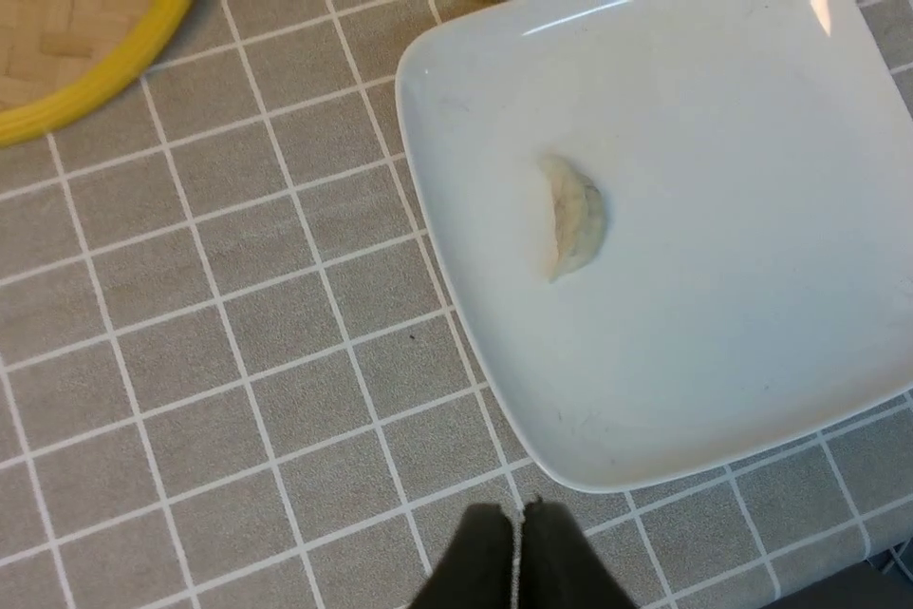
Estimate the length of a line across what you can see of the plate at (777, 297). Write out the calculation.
True size ≈ 23.7 cm
Edge pixels: (451, 292), (912, 124)
Apparent size = √((912 - 451)² + (292 - 124)²) = 491 px
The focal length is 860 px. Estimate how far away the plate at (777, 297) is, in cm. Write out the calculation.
Depth = focal length × true size / apparent size = 860 × 23.7 / 491 = 41.5 cm
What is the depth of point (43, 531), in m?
0.36
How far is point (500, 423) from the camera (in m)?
0.39
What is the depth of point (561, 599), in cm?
8.7
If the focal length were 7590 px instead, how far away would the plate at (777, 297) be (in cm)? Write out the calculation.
Depth = focal length × true size / apparent size = 7590 × 23.7 / 491 = 366.4 cm
